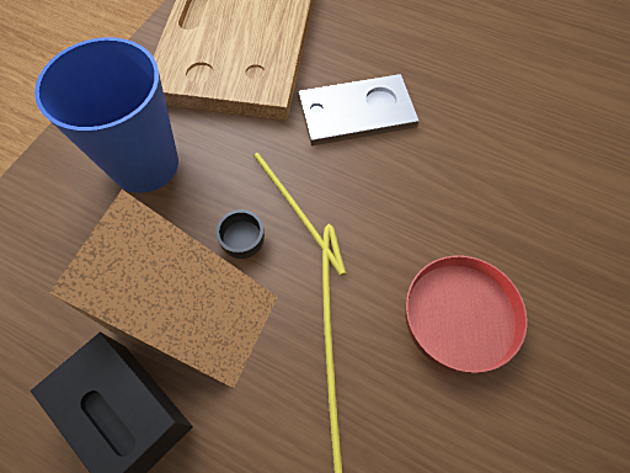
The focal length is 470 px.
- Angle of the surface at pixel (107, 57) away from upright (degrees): 7
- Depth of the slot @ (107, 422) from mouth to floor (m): 0.008
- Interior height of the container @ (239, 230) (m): 0.015
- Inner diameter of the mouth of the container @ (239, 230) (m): 0.034
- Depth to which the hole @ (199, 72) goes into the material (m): 0.004
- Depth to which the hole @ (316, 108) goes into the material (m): 0.005
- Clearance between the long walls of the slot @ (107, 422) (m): 0.014
